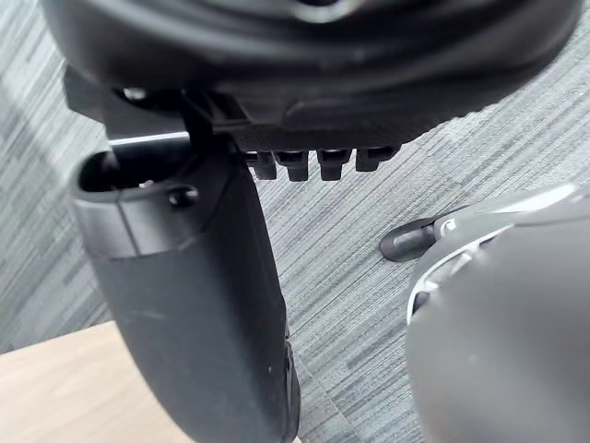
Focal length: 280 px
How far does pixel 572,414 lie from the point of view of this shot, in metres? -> About 0.109 metres.
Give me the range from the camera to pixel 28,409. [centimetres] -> Roughly 28.1 centimetres from the viewpoint.
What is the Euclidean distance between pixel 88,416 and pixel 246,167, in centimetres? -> Somewhere around 41.7 centimetres.
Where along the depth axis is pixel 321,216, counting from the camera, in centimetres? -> About 58.2 centimetres from the camera.
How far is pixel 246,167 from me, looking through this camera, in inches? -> Its depth is about 2.7 inches.
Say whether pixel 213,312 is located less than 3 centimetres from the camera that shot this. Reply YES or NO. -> NO
